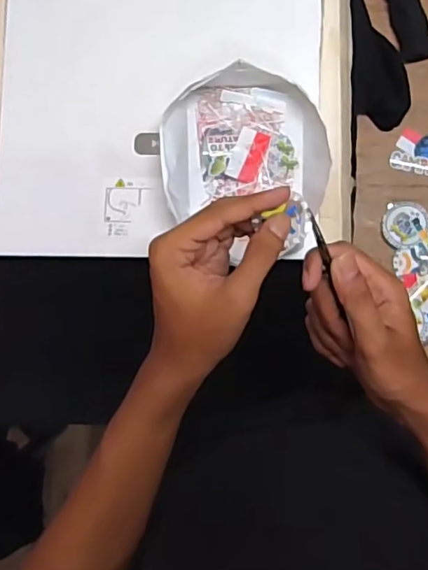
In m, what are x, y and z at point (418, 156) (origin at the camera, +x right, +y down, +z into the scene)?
(0.276, -0.174, 0.705)

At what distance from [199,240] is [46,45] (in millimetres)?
372

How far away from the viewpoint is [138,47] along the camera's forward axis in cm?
57.7

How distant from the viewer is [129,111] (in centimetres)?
57.8

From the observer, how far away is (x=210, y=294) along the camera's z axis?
36.4cm

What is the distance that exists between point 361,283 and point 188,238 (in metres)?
0.12

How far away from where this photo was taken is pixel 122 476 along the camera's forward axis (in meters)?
0.40

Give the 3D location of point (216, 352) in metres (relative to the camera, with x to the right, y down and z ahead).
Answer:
(0.002, 0.042, 0.373)

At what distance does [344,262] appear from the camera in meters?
0.37

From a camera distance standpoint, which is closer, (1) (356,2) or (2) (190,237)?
(2) (190,237)

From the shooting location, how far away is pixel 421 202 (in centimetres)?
70.9

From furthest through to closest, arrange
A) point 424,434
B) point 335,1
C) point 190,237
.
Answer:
1. point 335,1
2. point 424,434
3. point 190,237

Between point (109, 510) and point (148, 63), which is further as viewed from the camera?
point (148, 63)

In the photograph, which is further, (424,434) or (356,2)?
(356,2)

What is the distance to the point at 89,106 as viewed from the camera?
1.921 feet

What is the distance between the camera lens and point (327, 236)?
557mm

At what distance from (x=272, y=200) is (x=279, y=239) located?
26 mm

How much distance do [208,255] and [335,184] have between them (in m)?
0.22

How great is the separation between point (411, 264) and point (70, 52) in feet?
1.63

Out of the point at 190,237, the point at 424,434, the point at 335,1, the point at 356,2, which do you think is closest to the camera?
the point at 190,237

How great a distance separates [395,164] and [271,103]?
0.25 m

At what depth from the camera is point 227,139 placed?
549 millimetres

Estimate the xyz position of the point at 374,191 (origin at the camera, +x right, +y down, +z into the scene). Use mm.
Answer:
(216, -126, 716)
